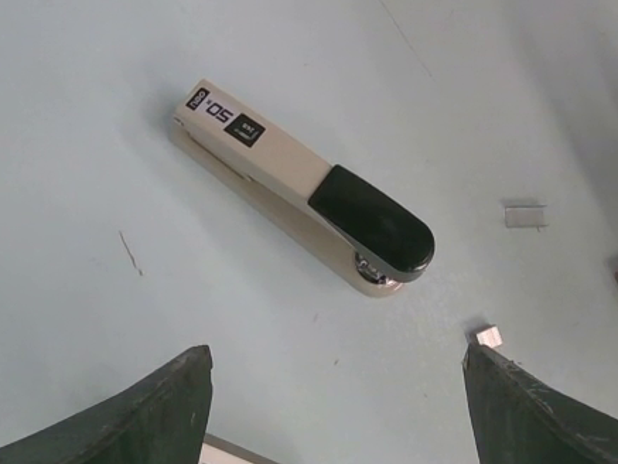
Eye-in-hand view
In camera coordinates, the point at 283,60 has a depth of 0.322 metres.
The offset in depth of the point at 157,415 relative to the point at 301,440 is -0.181 metres.
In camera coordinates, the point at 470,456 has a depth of 0.303 metres.
